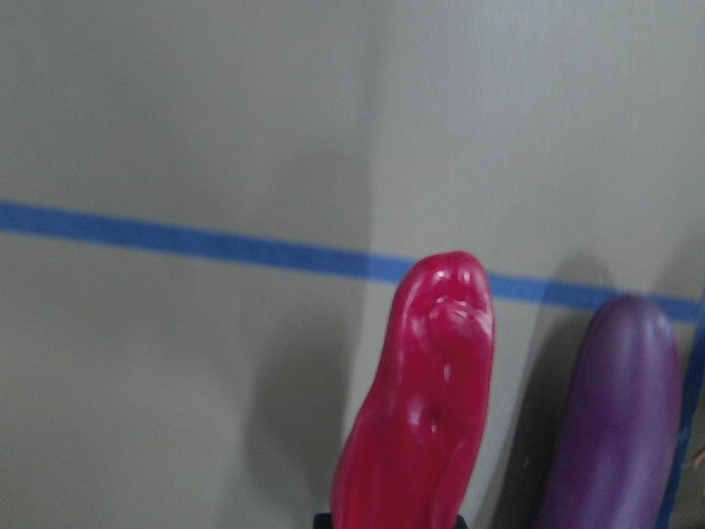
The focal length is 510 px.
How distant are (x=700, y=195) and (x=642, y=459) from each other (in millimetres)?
103

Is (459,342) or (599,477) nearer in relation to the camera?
(459,342)

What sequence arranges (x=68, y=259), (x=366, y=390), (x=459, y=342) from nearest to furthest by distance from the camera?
(x=459, y=342) < (x=68, y=259) < (x=366, y=390)

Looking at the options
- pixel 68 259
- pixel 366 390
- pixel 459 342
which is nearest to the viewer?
pixel 459 342

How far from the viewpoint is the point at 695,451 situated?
21.4 cm

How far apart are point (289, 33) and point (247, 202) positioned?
5.7cm

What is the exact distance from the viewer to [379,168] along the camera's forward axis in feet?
0.59

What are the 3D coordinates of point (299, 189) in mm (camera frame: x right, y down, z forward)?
(-18, -27, 177)

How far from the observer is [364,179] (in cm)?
17.9

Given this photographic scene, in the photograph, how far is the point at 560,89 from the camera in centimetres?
18.5

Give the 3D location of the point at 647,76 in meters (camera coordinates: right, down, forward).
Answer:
(0.110, -0.071, 0.190)

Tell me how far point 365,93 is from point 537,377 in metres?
0.12

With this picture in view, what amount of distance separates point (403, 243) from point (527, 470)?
10.5 centimetres

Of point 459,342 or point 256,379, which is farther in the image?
point 256,379

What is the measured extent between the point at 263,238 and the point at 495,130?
0.09 m

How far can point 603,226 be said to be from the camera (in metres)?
0.20

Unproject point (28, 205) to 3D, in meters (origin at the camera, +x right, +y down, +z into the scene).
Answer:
(-0.106, -0.020, 0.166)

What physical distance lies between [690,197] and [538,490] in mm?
130

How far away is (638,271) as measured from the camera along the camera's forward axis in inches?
7.84

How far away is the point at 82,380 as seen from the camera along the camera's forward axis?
17.6cm

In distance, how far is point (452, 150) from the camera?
182mm

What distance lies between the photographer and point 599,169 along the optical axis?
0.19 metres
